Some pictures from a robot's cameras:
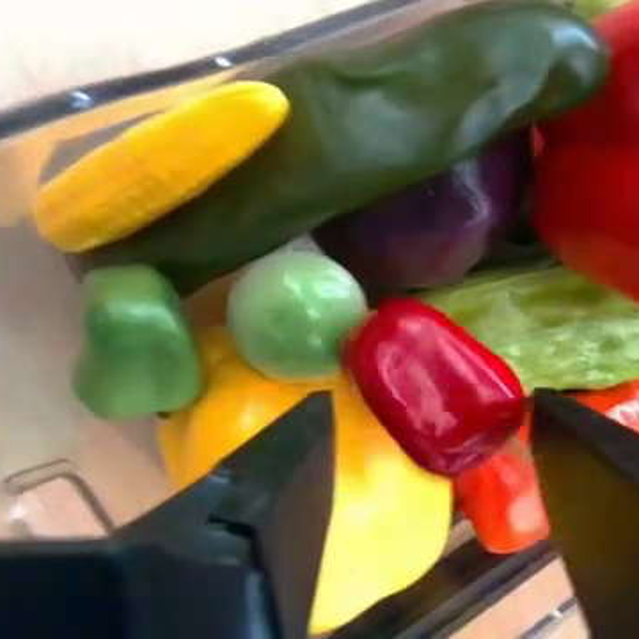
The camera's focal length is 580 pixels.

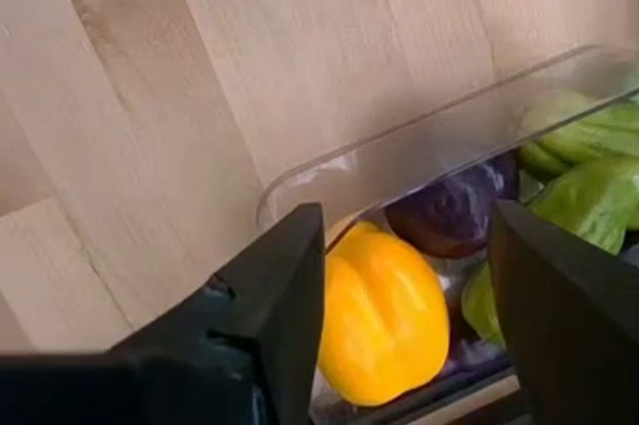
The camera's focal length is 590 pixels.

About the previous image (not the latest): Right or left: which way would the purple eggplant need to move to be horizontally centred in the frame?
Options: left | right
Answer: left
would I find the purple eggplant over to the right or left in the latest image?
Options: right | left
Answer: right
